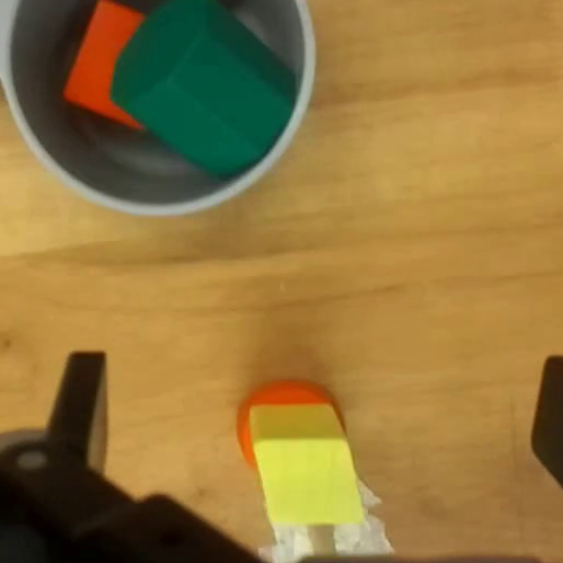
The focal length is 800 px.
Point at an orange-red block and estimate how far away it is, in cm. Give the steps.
Position in the image: (103, 59)
Edge pixels: (99, 114), (134, 10)
Apparent size = sqrt((134 - 99)^2 + (114 - 10)^2) = 110 px
Actual size: about 3.2 cm
Depth = focal length * actual size / apparent size = 800 * 3.2 / 110 = 23.3 cm
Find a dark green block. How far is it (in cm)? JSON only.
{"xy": [205, 81], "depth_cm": 20.8}
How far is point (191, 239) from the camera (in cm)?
28.9
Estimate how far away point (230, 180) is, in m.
0.238
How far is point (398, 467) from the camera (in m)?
0.301
